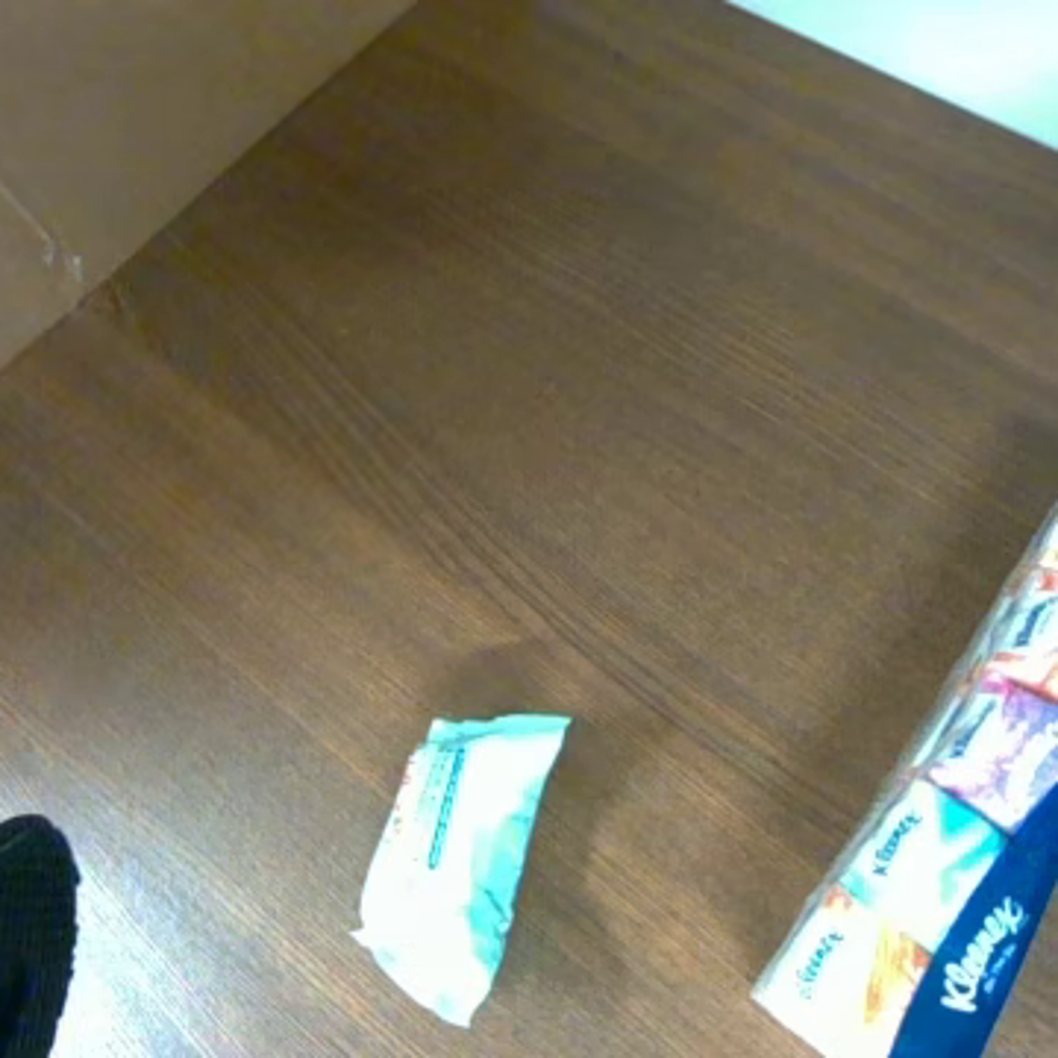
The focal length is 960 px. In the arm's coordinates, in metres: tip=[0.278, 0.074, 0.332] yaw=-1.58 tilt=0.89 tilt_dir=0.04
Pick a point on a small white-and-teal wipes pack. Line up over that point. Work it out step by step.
Small white-and-teal wipes pack: pixel (451, 850)
Spot straight below the gripper: (653, 943)
Gap right in the picture ≈ -0.081 m
Gap up in the picture ≈ 0.033 m
Picture right, in the arm's axes = (cos(yaw), sin(yaw)) = (cos(-1.58), sin(-1.58)) = (-0.009, -1.000)
Picture up, in the arm's axes = (-sin(yaw), cos(yaw)) = (1.000, -0.009)
Move = gap right * picture right + gap up * picture up = -0.081 * (-0.009, -1.000) + 0.033 * (1.000, -0.009) = (0.034, 0.081) m
Goal = tip + move = (0.278, 0.074) + (0.034, 0.081) = (0.312, 0.155) m
Distance to move = sqrt(0.034^2 + 0.081^2) = 0.088 m
Lined up before the move (within 0.02 m)? 0.088 >= 0.02, so no
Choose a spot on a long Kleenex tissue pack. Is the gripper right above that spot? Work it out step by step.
Long Kleenex tissue pack: pixel (889, 974)
Spot straight below the gripper: (653, 943)
Gap right in the picture ≈ 0.087 m
Gap up in the picture ≈ -0.011 m
Picture right, in the arm's axes = (cos(yaw), sin(yaw)) = (cos(-1.58), sin(-1.58)) = (-0.009, -1.000)
Picture up, in the arm's axes = (-sin(yaw), cos(yaw)) = (1.000, -0.009)
Move = gap right * picture right + gap up * picture up = 0.087 * (-0.009, -1.000) + (-0.011) * (1.000, -0.009) = (-0.012, -0.087) m
Goal = tip + move = (0.278, 0.074) + (-0.012, -0.087) = (0.266, -0.013) m
Distance to move = sqrt((-0.012)^2 + (-0.087)^2) = 0.088 m
Lined up (within 0.02 m)? 0.088 >= 0.02, so no
